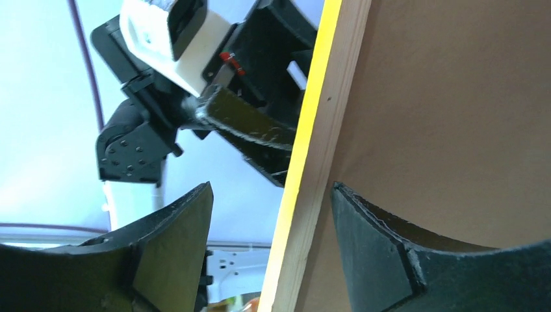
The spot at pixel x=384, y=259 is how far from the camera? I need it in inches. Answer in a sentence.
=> In this image, the depth of the spot at pixel x=384, y=259 is roughly 3 inches.
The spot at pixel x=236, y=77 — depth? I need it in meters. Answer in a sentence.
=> The spot at pixel x=236, y=77 sits 0.19 meters from the camera.
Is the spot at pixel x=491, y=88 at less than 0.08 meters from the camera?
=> No.
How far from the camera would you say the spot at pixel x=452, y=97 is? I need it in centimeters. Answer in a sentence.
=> Relative to the camera, the spot at pixel x=452, y=97 sits at a depth of 17 centimeters.
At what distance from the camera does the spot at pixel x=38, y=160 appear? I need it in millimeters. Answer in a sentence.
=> The camera sees the spot at pixel x=38, y=160 at a depth of 589 millimeters.
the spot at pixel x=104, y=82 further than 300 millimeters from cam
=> Yes.
